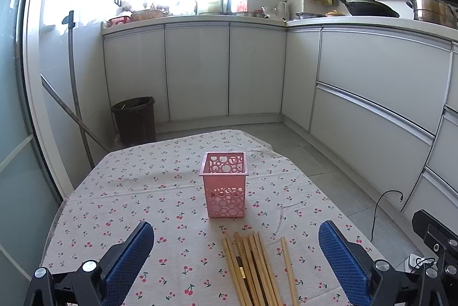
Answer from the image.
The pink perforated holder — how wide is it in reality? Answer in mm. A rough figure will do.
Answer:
67 millimetres
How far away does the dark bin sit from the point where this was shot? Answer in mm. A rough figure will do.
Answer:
928 millimetres
